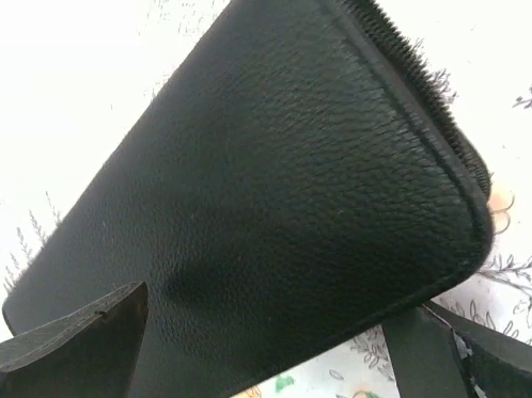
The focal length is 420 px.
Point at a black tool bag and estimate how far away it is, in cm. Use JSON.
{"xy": [293, 196], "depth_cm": 12.3}
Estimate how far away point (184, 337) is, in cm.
16.0
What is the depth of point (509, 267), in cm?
13.2
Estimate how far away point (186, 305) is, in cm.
15.5
